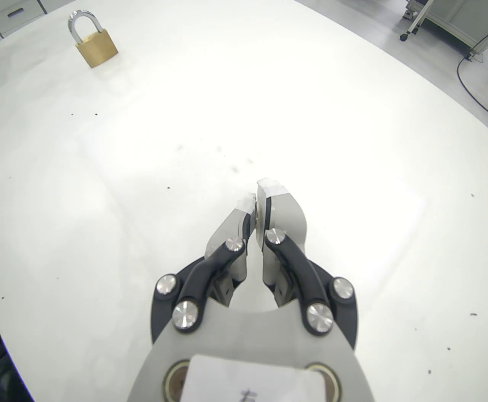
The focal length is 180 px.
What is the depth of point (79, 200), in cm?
16.7
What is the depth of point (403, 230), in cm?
17.0
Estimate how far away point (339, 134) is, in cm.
21.1
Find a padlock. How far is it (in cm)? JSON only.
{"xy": [95, 48], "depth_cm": 22.5}
